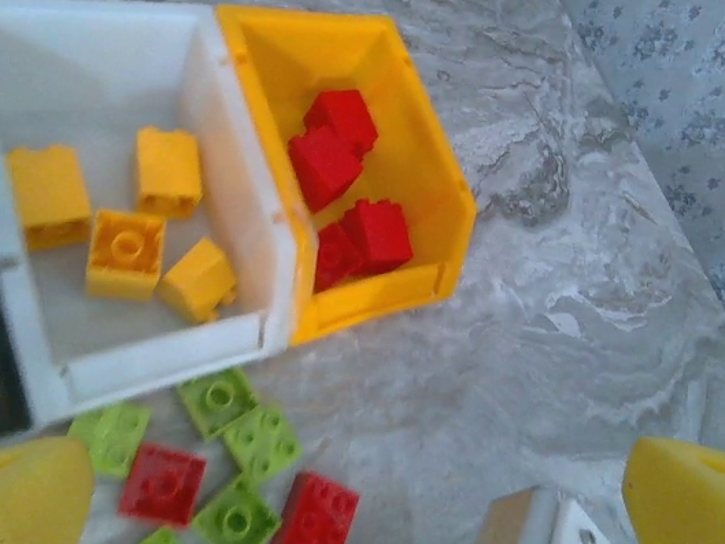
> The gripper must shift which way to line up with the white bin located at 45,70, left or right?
Easy: left.
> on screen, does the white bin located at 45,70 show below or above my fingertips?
In the image, the white bin located at 45,70 is above the fingertips.
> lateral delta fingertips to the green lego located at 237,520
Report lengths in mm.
I'd say 57mm left.
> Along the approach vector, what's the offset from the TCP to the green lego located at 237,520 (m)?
Something like 0.111m.
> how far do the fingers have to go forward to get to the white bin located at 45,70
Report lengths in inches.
Something like 8.4in.
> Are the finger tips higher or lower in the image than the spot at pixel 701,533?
In the image, the finger tips appear higher than the spot at pixel 701,533.
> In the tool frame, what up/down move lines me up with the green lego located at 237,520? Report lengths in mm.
Move the gripper 150mm down.
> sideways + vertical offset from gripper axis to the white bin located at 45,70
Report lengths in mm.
It's 156mm left and 45mm up.
